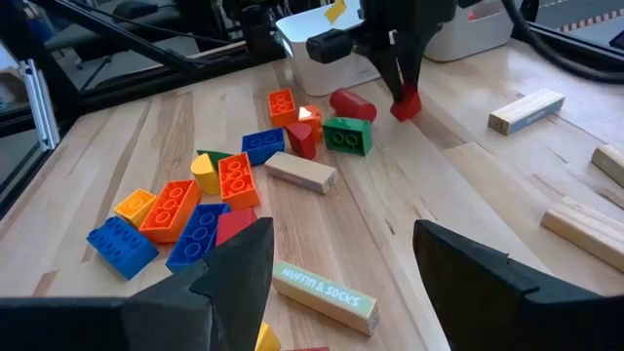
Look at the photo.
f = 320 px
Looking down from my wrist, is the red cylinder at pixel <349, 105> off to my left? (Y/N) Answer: N
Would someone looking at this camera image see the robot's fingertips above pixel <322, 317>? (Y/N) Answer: Y.
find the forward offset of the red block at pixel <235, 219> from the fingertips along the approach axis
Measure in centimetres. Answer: The red block at pixel <235, 219> is 13.1 centimetres ahead.
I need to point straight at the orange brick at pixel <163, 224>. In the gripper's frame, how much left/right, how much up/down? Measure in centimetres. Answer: The in-plane displacement from the gripper axis to the orange brick at pixel <163, 224> amounts to 14.7 centimetres left and 8.2 centimetres down.
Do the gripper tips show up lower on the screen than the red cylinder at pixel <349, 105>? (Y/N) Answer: Y.
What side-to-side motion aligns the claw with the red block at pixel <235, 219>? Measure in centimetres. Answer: Around 7.6 centimetres left.
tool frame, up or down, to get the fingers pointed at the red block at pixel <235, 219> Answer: For pointing at the red block at pixel <235, 219>, the required vertical shift in the gripper's own frame is down.
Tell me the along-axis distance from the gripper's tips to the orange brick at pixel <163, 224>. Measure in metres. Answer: Approx. 0.152 metres.
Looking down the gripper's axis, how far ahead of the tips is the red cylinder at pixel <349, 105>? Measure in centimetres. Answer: 27.4 centimetres more.
